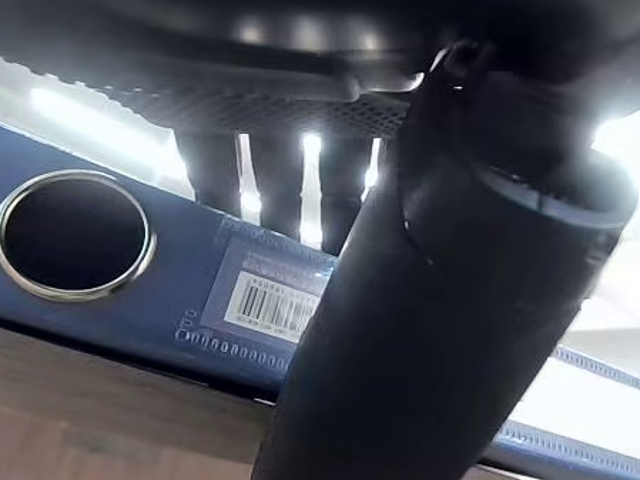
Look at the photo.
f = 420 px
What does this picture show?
It shows a close-up of dark gripper parts in front of a blue binder-like object with a metal-rimmed round hole and a barcode label.
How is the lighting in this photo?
Harsh, with bright glare and dark shadows
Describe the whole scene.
Black parts, probably belonging to the gripper, fill the top and right of the view. Behind them lies a blue object like a binder, with a metal-ringed round hole and a white barcode label. A brownish surface is visible at the lower left, and bright light shows through gaps in the black parts.
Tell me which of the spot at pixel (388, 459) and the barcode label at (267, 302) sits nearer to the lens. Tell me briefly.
The spot at pixel (388, 459) is nearer the lens.
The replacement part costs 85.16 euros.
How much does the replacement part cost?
85.16 euros
